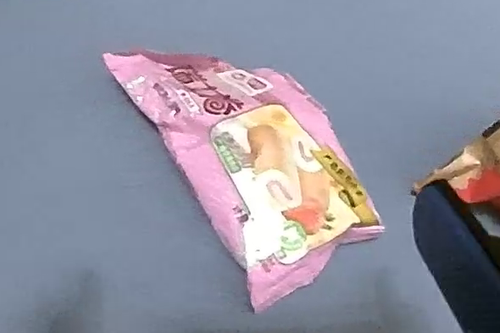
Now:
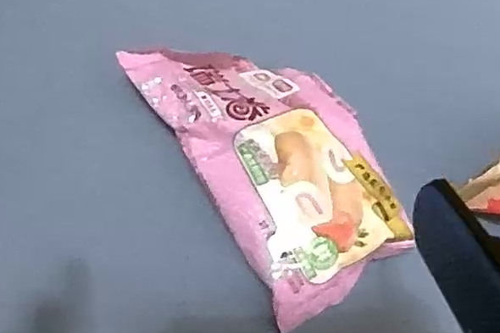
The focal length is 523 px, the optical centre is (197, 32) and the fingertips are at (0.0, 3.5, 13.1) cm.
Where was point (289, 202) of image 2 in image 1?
[260, 189]
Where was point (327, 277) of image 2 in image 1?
[296, 258]
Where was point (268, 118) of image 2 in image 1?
[242, 112]
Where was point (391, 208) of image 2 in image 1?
[357, 195]
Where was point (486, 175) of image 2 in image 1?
[450, 166]
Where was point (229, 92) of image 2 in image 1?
[206, 90]
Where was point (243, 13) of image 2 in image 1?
[224, 18]
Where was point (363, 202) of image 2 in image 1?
[330, 189]
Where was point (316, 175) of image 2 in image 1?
[286, 165]
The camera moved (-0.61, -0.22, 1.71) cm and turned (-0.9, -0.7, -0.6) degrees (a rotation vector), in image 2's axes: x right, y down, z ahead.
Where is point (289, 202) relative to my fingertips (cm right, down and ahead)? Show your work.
Match in image 1: (260, 189)
Lens distortion: too large to triangulate
Depth ≈ 16.4 cm
Right of the camera ≈ 3.0 cm
Down from the camera ≈ 5.6 cm
Offset = (right, down, depth) − fingertips = (3.0, 5.6, 16.4) − (0.0, 3.5, 13.1) = (3.0, 2.1, 3.3) cm
Between the fingers? no
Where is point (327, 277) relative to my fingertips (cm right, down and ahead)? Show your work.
Match in image 1: (296, 258)
Lens distortion: too large to triangulate
Depth ≈ 15.1 cm
Right of the camera ≈ 4.2 cm
Down from the camera ≈ 7.9 cm
Offset = (right, down, depth) − fingertips = (4.2, 7.9, 15.1) − (0.0, 3.5, 13.1) = (4.2, 4.4, 2.0) cm
Between the fingers? no
